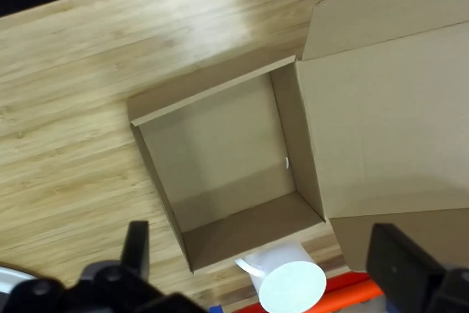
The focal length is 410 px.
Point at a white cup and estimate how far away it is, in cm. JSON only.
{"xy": [287, 277], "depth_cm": 41.8}
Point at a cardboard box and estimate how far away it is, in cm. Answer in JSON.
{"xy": [413, 80], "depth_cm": 32.1}
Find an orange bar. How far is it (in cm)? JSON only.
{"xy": [361, 291], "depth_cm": 47.1}
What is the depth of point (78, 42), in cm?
36.6
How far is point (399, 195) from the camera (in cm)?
37.5
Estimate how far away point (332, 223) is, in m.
0.41
